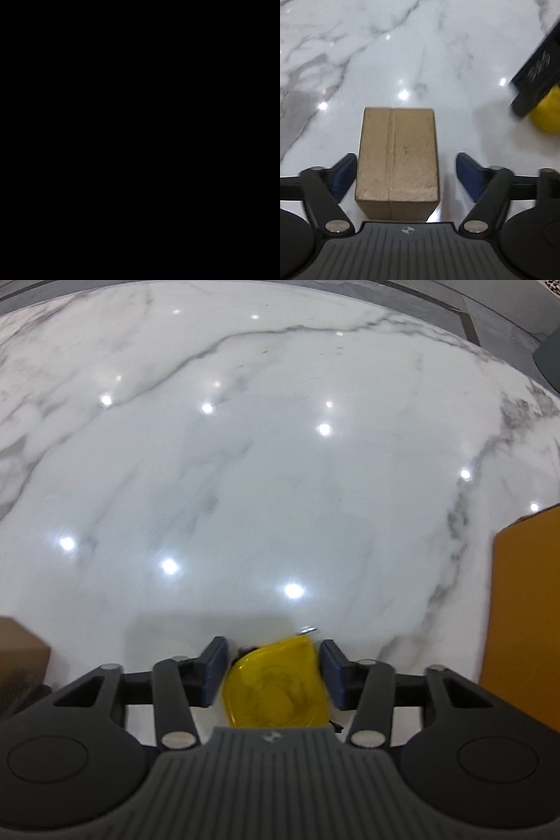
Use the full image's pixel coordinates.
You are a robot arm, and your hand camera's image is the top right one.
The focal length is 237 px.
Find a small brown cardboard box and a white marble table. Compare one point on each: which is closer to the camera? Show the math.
Small brown cardboard box: pixel (398, 159), depth ≈ 11.5 cm
White marble table: pixel (344, 48), depth ≈ 25.7 cm
Depths: 11.5 < 25.7
Answer: small brown cardboard box
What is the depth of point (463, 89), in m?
0.23
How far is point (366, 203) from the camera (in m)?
0.10
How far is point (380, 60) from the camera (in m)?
0.24
